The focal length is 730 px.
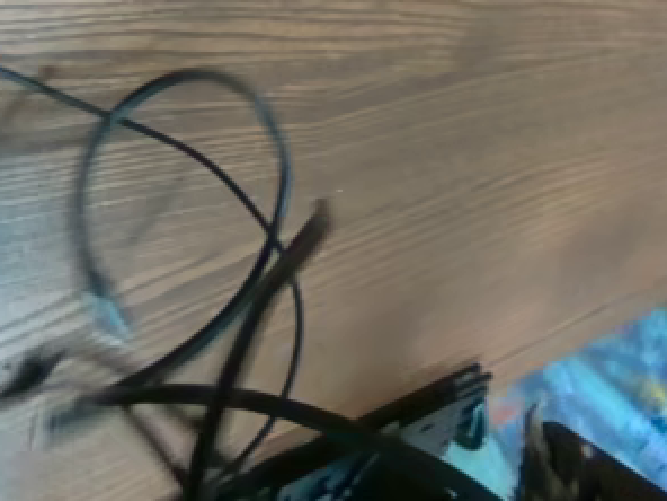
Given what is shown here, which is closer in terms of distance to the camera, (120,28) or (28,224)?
(120,28)

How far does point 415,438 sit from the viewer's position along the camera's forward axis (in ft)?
2.085

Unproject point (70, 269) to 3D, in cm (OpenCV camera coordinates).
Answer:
(-13.1, 1.0, 35.5)

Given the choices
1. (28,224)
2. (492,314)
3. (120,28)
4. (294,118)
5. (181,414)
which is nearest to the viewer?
(120,28)

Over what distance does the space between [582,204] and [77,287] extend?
0.477 metres

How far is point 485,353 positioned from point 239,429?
0.282 m

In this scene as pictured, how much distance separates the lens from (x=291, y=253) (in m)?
0.458

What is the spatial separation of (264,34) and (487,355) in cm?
44.5

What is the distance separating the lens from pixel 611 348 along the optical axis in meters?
1.091

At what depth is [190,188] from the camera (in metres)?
0.378

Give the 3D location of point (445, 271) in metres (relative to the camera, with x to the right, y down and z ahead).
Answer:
(0.085, 0.015, 0.585)

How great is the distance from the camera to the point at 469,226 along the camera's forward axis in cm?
57.7

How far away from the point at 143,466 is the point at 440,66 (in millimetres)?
316

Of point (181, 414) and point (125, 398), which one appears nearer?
point (125, 398)

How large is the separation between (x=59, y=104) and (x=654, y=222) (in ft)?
2.220

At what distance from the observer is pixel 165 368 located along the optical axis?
43.6 centimetres

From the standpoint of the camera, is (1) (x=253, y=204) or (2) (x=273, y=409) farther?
(2) (x=273, y=409)

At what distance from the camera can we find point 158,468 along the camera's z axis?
48.3 centimetres

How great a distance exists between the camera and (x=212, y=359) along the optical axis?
461 mm

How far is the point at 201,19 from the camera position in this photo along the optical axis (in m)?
0.331

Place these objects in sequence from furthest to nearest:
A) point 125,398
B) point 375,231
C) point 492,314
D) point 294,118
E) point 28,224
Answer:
point 492,314 > point 375,231 > point 125,398 > point 294,118 > point 28,224

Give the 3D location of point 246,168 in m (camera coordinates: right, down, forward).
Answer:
(-0.048, -0.045, 0.397)

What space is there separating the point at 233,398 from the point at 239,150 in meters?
0.187
